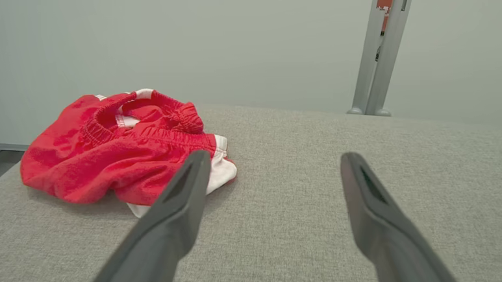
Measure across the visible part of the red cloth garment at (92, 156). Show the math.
Actual size ≈ 18.9 cm
Endpoints: (20, 164), (226, 144)
Size in the image = sqrt((226 - 20)^2 + (164 - 144)^2) = 207 px
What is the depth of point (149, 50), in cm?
70.6
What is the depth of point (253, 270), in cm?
21.6
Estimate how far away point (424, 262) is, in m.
0.066
